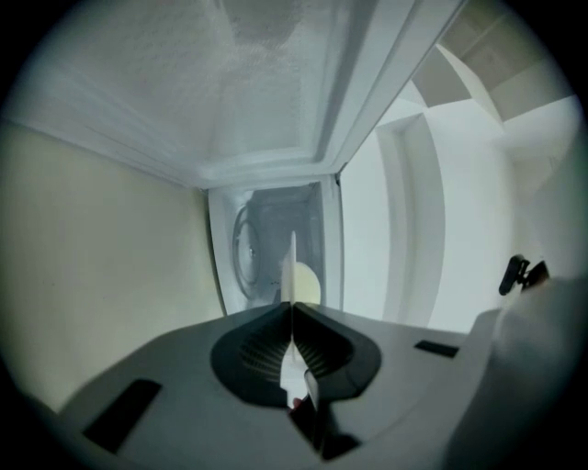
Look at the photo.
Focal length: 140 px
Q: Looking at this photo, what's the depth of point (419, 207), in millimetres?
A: Estimated at 479 mm.
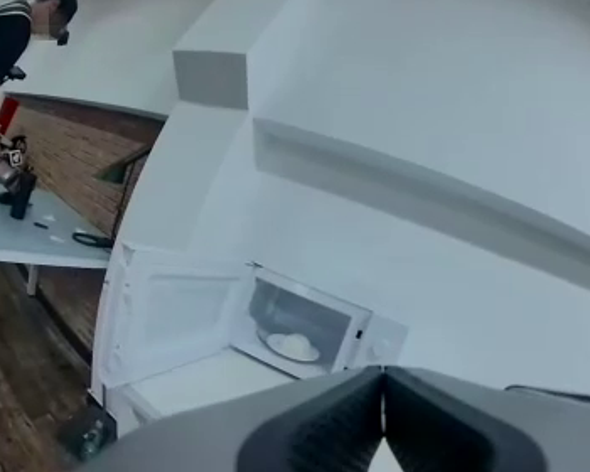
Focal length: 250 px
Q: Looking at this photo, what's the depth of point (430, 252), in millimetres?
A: Estimated at 821 mm.
